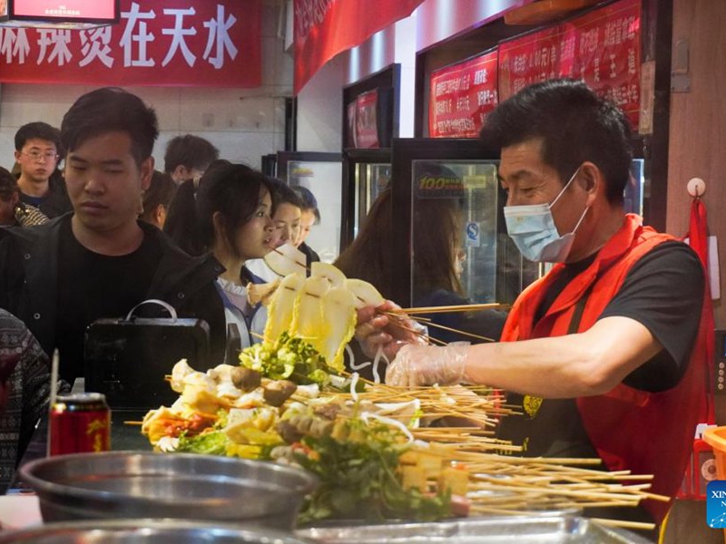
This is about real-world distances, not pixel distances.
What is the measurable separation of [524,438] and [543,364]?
0.39 m

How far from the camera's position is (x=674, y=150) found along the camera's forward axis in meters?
4.00

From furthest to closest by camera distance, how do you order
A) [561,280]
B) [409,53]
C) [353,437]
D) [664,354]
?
[409,53] > [561,280] > [664,354] > [353,437]

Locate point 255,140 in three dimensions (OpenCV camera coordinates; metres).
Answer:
(-0.86, -1.05, 8.92)

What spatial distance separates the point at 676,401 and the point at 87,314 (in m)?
2.70

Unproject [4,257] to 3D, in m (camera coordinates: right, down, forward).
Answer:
(-1.48, -0.06, 4.61)

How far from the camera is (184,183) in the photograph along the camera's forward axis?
5.02 metres

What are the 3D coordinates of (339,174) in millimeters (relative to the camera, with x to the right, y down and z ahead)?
(-154, -647, 7414)

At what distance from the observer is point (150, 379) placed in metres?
3.61

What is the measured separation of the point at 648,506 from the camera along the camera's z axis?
8.43 feet

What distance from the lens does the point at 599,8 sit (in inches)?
174

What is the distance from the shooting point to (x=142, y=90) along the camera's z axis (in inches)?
324

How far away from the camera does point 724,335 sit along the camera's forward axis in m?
4.10

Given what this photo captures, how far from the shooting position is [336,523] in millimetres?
1608

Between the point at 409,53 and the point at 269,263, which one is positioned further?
the point at 409,53

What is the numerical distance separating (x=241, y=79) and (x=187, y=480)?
23.3ft

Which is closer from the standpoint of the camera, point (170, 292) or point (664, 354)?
point (664, 354)

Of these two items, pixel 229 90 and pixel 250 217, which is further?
pixel 229 90

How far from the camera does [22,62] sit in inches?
306

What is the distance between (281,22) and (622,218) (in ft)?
19.1

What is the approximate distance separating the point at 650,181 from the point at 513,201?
3.42 feet

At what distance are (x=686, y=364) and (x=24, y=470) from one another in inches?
67.4

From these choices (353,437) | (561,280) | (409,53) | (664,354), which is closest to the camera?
(353,437)
